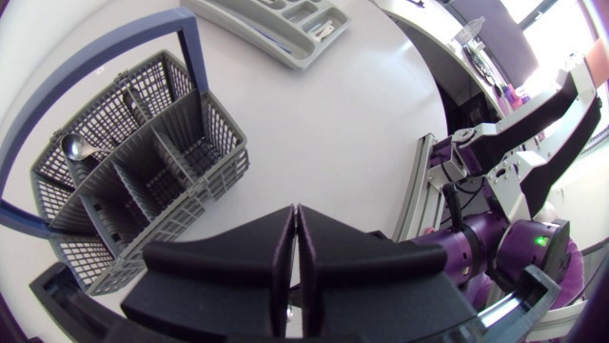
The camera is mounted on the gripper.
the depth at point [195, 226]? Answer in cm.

24.3 centimeters.

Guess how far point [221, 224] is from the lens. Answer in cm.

25.6 centimeters.

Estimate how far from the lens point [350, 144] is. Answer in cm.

36.2 centimeters.

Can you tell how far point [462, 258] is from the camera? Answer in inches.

4.6 inches.

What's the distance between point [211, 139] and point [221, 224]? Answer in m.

0.109 meters.

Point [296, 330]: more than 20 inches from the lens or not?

No.

